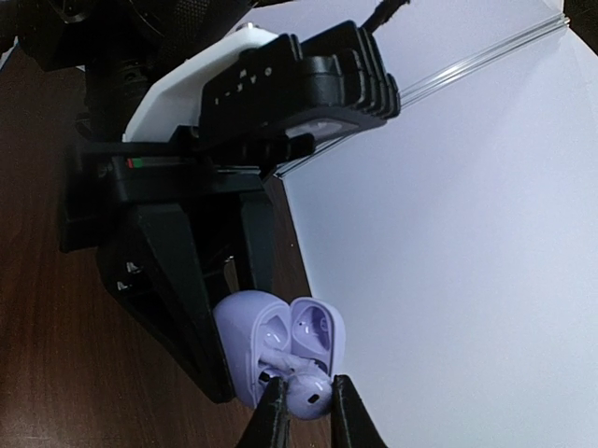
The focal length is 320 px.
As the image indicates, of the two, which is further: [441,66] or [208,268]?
[441,66]

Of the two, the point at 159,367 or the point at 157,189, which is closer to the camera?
the point at 157,189

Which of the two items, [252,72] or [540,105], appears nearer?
[252,72]

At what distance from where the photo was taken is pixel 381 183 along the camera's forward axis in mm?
742

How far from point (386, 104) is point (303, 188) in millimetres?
791

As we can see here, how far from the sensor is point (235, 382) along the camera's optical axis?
105mm

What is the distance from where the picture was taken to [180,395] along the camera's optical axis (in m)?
0.338

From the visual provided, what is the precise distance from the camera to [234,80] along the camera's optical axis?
77 mm

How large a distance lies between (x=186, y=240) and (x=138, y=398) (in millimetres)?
305

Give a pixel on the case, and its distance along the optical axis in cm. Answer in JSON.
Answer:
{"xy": [245, 338], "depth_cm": 9.9}

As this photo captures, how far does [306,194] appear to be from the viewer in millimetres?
850

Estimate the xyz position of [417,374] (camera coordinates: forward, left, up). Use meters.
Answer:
(0.587, -0.240, -0.322)

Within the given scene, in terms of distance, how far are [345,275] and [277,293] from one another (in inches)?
7.37

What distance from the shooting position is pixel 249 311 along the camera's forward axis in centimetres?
10.2

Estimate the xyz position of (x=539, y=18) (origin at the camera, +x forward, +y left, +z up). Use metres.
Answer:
(0.557, -0.631, 0.546)

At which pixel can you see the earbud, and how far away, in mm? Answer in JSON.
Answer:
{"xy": [308, 394], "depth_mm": 83}

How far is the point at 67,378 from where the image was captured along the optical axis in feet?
0.757

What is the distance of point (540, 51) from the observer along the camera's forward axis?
0.576 metres

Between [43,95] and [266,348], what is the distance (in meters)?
0.464
